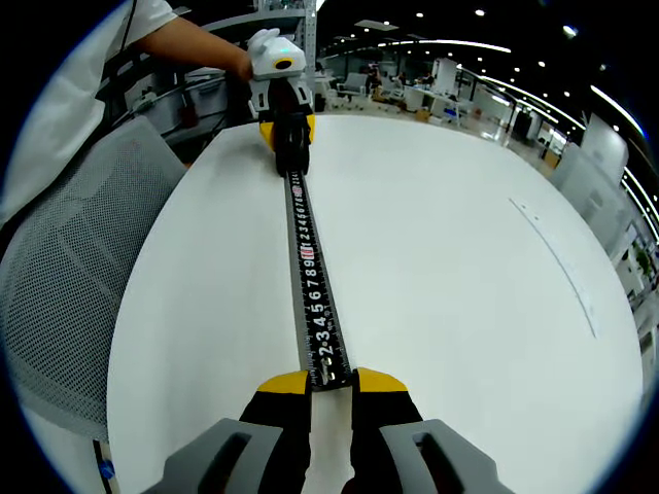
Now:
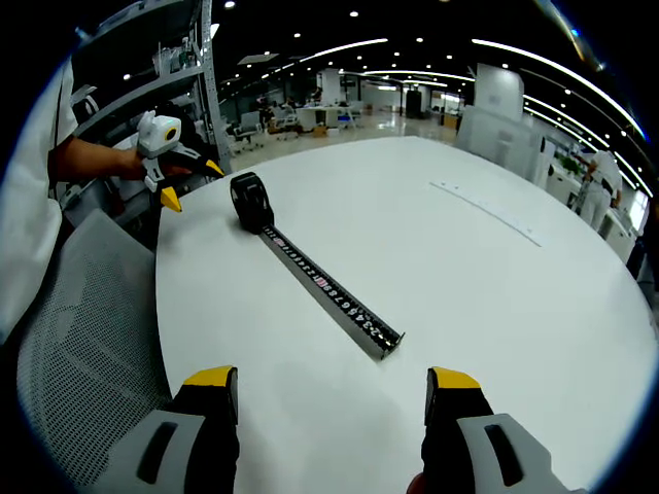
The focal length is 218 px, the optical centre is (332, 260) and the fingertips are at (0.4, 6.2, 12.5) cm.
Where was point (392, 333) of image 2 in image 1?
[345, 366]
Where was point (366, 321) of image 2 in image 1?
[324, 330]
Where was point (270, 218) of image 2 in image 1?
[303, 164]
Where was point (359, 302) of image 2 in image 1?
[333, 300]
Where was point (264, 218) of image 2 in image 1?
[294, 159]
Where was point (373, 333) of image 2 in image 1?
[321, 352]
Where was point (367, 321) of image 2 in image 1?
[325, 331]
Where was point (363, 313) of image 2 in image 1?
[329, 317]
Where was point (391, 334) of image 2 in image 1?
[343, 367]
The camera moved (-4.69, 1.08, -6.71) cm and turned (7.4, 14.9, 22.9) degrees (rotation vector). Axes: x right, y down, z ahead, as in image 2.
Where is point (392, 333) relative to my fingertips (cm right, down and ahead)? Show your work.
Match in image 1: (345, 366)
Lens distortion: small
Corrected for the turn = (345, 366) rotated by (-7.4, -14.9, -22.9) degrees = (337, 399)
Parallax in y = 399 - 333 = 66 px
Pixels from centre = 399 - 260 = 139 px
Depth = (focal length * move down - pixels from centre * move ahead) / parallax = (218 * 1.08 - 139 * (-6.71)) / 66 = (235.44 - (-932.69)) / 66 = 1168.13 / 66 = 17.7 cm
Right of the camera ≈ 5.2 cm
Down from the camera ≈ 6.3 cm
Offset = (right, down, depth) - fingertips = (5.2, 6.3, 17.7) - (0.4, 6.2, 12.5) = (4.8, 0.1, 5.2) cm
Is that point where the fingertips would close? no
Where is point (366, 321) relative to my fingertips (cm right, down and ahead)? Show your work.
Match in image 1: (324, 330)
Lens distortion: small
Corrected for the turn = (324, 330) rotated by (-7.4, -14.9, -22.9) degrees = (302, 374)
Parallax in x = 302 - 366 = -64 px
Pixels from centre = 302 - 332 = -30 px
Depth = (focal length * move right - pixels from centre * move ahead) / parallax = (218 * (-4.69) - (-30) * (-6.71)) / (-64) = (-1022.42 - 201.3) / (-64) = -1223.72 / (-64) = 19.1 cm
Right of the camera ≈ 3.0 cm
Down from the camera ≈ 5.5 cm
Offset = (right, down, depth) - fingertips = (3.0, 5.5, 19.1) - (0.4, 6.2, 12.5) = (2.6, -0.7, 6.6) cm
Is that point where the fingertips would close? no
